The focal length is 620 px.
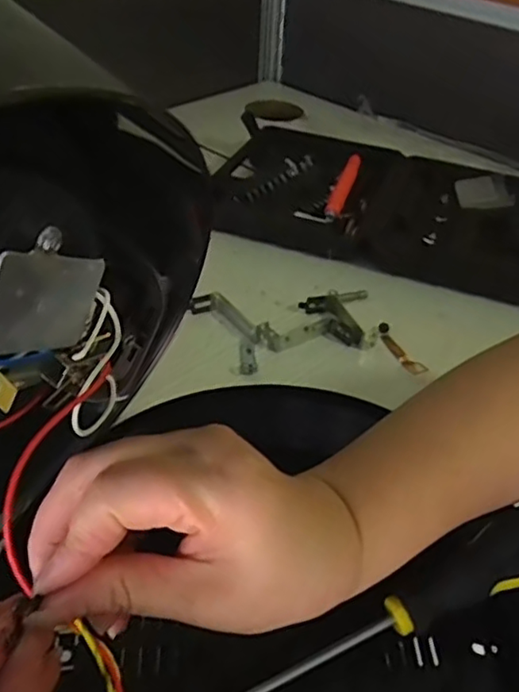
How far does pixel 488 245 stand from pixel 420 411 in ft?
1.06

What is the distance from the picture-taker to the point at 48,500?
205 mm

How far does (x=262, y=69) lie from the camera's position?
3.094 ft

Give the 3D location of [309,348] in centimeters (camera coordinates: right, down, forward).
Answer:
(3.8, 0.2, 46.3)

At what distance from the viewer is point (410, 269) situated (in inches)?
21.33

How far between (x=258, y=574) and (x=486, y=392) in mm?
149

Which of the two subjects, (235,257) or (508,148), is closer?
(235,257)

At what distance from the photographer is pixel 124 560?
7.95 inches

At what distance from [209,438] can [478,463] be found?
126 millimetres

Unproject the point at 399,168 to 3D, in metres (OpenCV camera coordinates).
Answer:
(0.151, -0.191, 0.657)

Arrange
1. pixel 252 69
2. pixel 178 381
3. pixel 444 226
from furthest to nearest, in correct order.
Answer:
1. pixel 252 69
2. pixel 444 226
3. pixel 178 381

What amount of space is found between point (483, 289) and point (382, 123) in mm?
353

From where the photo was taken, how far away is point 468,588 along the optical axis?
0.890ft

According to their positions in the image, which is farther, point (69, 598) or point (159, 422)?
point (159, 422)

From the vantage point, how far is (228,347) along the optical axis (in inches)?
18.15

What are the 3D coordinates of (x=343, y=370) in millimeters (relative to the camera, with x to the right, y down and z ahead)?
(62, 18, 453)

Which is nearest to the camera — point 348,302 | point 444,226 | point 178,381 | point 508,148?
point 178,381

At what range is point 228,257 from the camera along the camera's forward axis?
537 mm

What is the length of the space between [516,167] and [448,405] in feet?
1.77

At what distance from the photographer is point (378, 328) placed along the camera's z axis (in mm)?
483

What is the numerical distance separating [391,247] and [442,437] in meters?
0.30

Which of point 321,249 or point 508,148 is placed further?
point 508,148

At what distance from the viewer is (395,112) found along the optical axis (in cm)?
77.4
